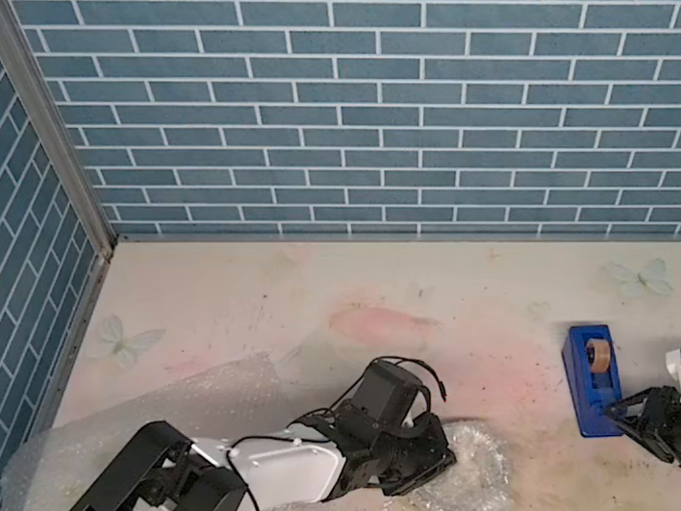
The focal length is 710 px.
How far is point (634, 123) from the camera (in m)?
1.096
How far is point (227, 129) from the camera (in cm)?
110.1
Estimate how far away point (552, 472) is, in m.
0.967
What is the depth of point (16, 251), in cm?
100.3
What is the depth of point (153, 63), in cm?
101.3
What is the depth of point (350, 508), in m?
0.922
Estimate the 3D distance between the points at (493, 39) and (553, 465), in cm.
59.4
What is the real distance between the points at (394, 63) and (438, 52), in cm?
6.3
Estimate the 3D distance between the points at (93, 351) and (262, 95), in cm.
46.7
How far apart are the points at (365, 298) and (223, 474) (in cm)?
66.3
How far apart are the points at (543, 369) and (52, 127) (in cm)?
82.4
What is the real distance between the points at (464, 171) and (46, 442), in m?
0.742
